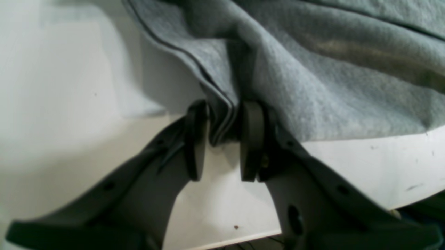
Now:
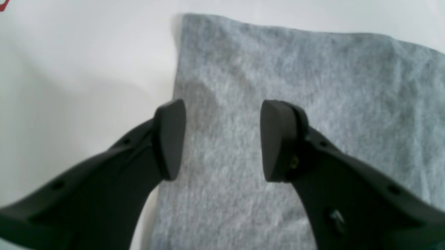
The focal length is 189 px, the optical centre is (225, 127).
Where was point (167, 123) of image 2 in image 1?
on the gripper
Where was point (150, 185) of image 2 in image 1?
on the gripper
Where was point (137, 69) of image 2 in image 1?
out of view
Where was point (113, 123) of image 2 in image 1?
out of view
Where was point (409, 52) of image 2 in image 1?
out of view
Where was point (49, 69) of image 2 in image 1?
out of view
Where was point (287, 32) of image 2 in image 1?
out of view
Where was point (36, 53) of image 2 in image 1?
out of view
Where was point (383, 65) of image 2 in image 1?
out of view
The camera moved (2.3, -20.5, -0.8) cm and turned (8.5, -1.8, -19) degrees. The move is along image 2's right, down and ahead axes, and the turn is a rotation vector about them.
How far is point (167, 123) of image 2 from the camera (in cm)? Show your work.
In image 1: it moves with the camera, so can't triangulate
Depth ~ 9.2 cm
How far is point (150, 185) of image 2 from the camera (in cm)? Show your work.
In image 1: it moves with the camera, so can't triangulate
Depth ~ 8.7 cm
